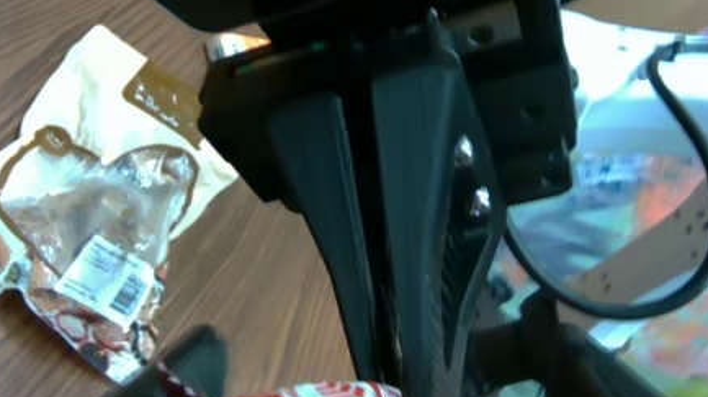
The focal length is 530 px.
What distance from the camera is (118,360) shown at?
1.074 feet

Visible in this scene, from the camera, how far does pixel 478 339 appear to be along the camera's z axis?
588 mm

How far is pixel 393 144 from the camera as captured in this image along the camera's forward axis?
0.365 feet

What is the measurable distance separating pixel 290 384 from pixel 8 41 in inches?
12.90

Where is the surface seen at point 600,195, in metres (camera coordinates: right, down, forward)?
(0.476, -0.006, 1.001)

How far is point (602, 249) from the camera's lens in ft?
3.329

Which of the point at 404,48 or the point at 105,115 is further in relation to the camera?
the point at 105,115

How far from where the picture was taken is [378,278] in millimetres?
108

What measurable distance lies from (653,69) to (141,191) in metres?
0.326

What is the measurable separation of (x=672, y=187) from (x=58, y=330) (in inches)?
38.18

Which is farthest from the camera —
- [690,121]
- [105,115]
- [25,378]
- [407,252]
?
[105,115]

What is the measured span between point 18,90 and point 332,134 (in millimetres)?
342

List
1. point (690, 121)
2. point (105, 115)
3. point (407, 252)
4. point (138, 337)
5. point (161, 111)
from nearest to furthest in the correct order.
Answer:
point (407, 252), point (690, 121), point (138, 337), point (105, 115), point (161, 111)

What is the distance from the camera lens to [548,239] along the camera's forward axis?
1.065 m

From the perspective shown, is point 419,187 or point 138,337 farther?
point 138,337

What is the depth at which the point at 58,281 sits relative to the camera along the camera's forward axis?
0.317 meters

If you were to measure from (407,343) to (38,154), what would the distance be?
0.322 m

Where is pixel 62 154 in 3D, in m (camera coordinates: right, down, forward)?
(-0.191, -0.029, 0.355)

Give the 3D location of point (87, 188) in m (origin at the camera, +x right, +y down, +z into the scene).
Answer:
(-0.173, -0.007, 0.353)

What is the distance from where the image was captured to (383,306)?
10.7 cm

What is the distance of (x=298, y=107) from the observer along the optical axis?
0.123m

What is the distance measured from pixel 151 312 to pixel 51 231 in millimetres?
78

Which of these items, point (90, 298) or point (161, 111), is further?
point (161, 111)
